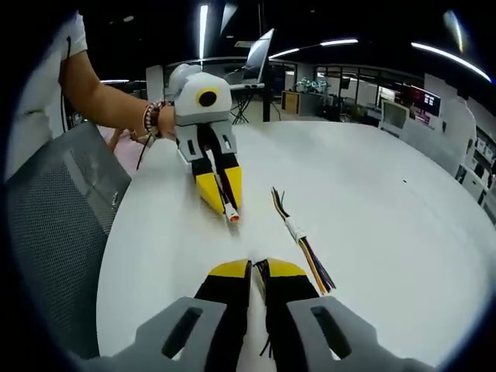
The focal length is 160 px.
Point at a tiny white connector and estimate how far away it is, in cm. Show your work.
Location: (233, 217)
Edges: (226, 203), (235, 221)
Size in pixels = √((235 - 226)² + (221 - 203)²) = 20 px
Physical size ≈ 2.3 cm
Distance = focal length × physical size / size in pixels = 160 × 2.3 / 20 = 18.4 cm
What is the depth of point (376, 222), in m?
0.18
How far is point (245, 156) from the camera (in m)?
0.34
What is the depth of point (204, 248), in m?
0.16
